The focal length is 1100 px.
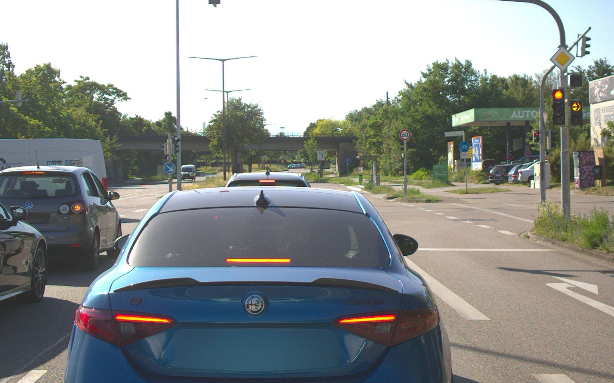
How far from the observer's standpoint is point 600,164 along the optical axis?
55.5 meters

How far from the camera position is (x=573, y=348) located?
976 cm

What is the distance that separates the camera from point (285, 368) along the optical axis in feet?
15.0

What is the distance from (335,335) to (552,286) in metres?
10.8

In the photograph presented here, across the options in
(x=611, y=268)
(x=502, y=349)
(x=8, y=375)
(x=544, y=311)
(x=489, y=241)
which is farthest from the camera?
(x=489, y=241)

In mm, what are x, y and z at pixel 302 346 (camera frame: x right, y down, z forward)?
(-10, 669, 4624)

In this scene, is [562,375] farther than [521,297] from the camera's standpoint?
No

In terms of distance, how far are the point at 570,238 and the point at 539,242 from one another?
116cm

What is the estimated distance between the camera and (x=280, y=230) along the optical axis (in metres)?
5.10

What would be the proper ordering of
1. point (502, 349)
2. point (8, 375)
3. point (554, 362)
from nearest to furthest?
point (8, 375) < point (554, 362) < point (502, 349)

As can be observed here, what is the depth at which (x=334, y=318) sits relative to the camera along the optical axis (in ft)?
15.0

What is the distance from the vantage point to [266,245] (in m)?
4.79

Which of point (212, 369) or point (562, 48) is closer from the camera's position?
point (212, 369)

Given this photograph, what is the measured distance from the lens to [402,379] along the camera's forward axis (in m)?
4.61

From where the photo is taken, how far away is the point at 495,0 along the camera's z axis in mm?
24681

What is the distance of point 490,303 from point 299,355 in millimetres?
8610

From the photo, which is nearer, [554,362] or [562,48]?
[554,362]

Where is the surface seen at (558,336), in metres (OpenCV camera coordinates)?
(2.39, 1.40, 10.31)

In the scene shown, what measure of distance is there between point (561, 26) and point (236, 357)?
21.1 metres

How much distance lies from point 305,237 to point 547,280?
1126 cm

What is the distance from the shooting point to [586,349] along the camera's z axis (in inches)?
378

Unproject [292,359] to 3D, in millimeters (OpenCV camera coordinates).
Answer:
(-52, 714, 4580)

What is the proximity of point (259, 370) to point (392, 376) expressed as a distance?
1.84 ft
